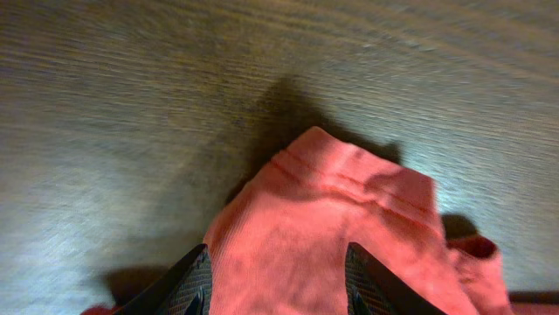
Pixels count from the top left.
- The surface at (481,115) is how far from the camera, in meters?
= 0.115
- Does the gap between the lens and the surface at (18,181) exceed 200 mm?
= No.
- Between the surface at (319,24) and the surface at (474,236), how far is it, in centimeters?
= 13.0
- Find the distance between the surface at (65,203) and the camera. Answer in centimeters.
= 10.8
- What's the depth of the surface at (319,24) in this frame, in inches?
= 3.6
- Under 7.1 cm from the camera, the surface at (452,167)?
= No.
